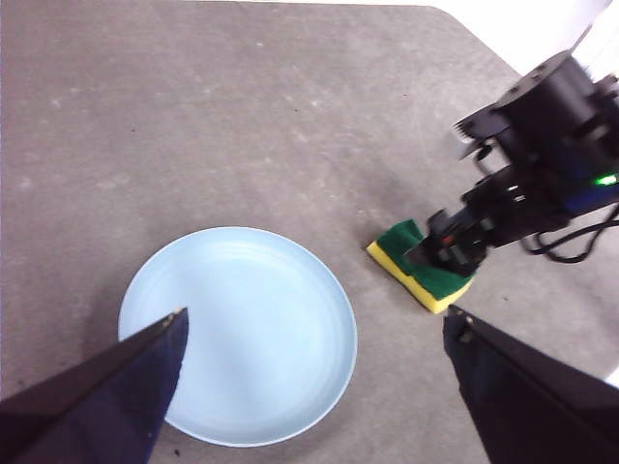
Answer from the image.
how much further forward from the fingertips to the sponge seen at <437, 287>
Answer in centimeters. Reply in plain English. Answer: Along the tool axis, the sponge seen at <437, 287> sits beyond the tool tip by 30.0 cm.
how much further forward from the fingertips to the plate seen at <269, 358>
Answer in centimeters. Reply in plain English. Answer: Along the tool axis, the plate seen at <269, 358> sits beyond the tool tip by 20.9 cm.
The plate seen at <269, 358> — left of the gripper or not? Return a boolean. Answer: True
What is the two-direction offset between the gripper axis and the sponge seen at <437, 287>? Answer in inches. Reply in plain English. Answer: Aligning the claw with the sponge seen at <437, 287> in the gripper's frame takes 5.0 in to the right and 5.7 in down.
